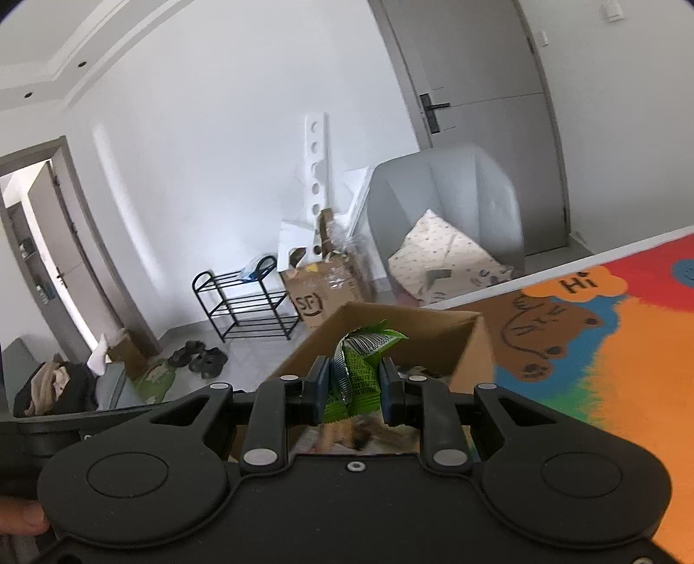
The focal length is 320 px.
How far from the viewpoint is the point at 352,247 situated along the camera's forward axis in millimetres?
1735

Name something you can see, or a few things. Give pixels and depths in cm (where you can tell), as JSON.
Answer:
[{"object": "green snack packet", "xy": [360, 369], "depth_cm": 12.7}, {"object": "box", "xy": [394, 320]}, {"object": "colourful cartoon mat", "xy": [607, 347], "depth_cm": 28.1}]

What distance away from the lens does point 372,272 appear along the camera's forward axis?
200.7 cm

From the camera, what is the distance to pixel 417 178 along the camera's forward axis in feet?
3.236

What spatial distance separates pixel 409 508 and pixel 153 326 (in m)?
2.944

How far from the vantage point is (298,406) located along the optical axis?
0.092m

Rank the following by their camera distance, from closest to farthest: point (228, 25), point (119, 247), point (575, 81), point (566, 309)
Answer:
point (566, 309)
point (575, 81)
point (228, 25)
point (119, 247)

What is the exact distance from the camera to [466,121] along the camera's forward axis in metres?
1.560

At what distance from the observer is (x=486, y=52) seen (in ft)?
4.428

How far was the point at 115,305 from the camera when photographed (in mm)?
2158

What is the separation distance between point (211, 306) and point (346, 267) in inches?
48.31

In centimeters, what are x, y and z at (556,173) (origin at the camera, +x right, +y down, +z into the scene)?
(121.0, -68.3, 162.1)

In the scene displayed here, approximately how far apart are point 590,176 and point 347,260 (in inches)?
55.16

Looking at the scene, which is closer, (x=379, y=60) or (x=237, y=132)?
(x=379, y=60)

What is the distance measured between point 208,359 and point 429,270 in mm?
1591

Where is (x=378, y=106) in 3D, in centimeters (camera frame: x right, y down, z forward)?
(11.7, -97.3, 157.5)

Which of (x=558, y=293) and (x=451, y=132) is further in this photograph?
(x=451, y=132)

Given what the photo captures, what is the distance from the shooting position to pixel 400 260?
0.946 metres
